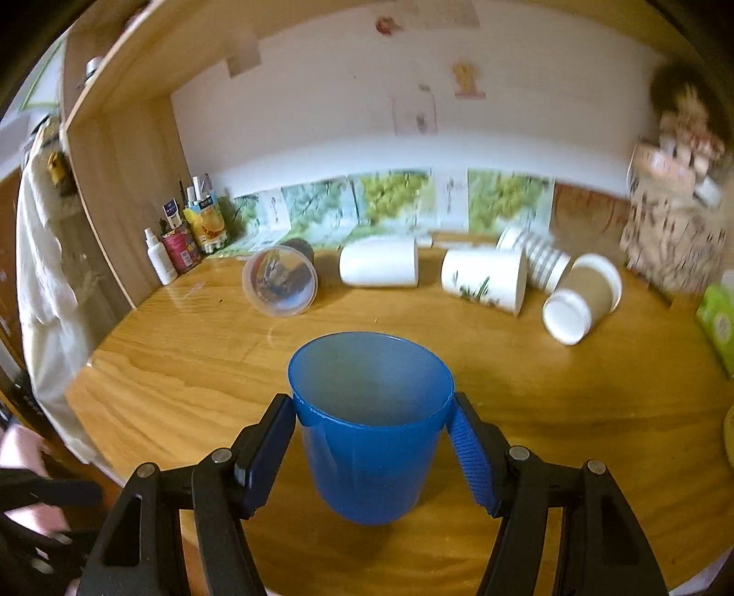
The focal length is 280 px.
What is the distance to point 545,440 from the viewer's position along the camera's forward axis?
175mm

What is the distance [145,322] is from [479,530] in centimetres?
56.9

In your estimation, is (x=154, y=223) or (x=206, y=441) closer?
(x=206, y=441)

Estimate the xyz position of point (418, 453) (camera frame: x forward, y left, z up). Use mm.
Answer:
(103, -18, -51)

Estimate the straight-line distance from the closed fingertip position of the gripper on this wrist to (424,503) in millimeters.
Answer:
96

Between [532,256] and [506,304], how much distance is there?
77 millimetres

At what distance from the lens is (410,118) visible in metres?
0.370

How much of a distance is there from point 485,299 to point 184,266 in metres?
0.598

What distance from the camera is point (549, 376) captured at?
8.53 inches

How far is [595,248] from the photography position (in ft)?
1.233

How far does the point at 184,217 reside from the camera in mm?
500

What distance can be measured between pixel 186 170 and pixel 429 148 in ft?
1.881

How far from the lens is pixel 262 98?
15.15 inches

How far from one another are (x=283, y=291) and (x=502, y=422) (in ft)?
0.967

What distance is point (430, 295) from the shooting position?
32.8 centimetres

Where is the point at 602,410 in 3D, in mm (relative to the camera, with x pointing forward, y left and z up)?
(177, -200, -75)

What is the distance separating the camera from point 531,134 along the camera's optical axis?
0.324m

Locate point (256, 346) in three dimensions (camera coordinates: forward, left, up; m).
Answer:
(0.303, 0.131, -0.026)

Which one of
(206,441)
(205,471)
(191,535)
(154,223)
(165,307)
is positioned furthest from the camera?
(154,223)

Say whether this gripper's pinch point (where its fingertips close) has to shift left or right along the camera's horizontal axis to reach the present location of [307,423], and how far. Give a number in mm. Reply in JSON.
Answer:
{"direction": "left", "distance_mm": 27}

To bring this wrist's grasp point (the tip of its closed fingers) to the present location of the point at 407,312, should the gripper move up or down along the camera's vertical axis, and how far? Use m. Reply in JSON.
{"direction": "up", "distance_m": 0.049}

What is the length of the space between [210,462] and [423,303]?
0.281 meters

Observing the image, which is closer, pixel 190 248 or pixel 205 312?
pixel 205 312

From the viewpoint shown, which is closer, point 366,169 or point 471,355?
point 471,355

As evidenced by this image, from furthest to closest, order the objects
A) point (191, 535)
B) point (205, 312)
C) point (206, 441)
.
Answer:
point (205, 312)
point (206, 441)
point (191, 535)

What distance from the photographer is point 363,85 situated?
13.58 inches

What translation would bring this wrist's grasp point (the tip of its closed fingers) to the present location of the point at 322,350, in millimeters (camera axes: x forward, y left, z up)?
(5, 25, 23)
